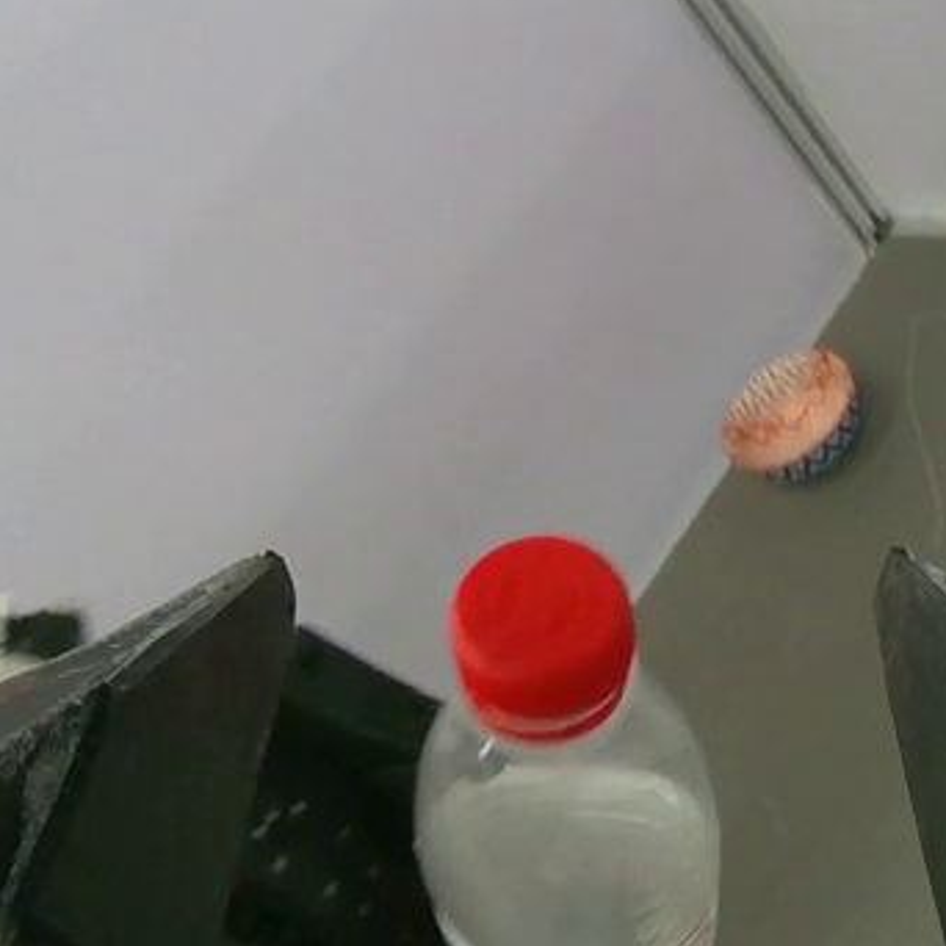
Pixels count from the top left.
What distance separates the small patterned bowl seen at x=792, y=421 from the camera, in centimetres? 87.2
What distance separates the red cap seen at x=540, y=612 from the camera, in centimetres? 18.1
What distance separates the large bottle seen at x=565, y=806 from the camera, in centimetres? 22.4
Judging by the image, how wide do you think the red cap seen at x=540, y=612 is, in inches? 1.2
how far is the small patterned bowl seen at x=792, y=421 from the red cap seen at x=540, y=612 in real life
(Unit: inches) 28.0
